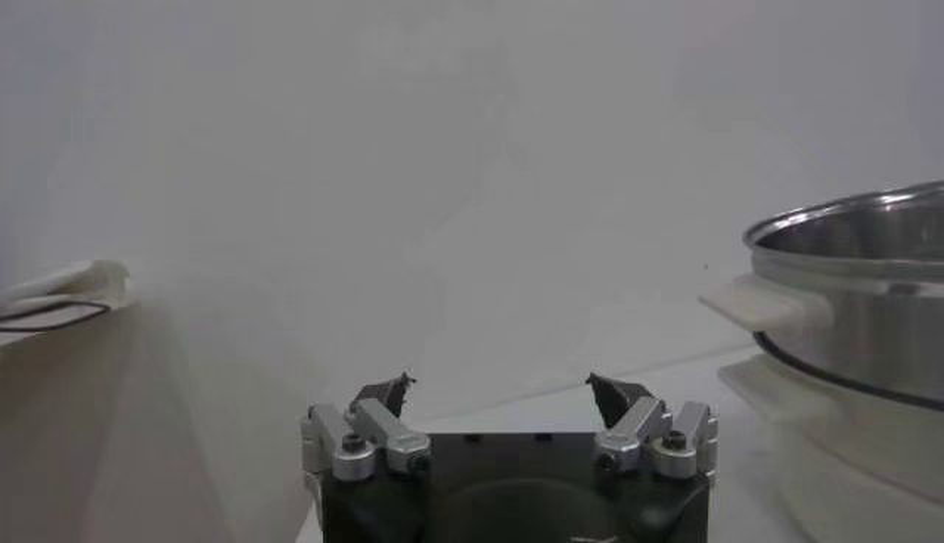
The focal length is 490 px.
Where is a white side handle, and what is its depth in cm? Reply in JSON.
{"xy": [764, 306], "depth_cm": 28.6}
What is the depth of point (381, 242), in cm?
63.7
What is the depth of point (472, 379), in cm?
68.7
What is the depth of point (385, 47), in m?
0.585
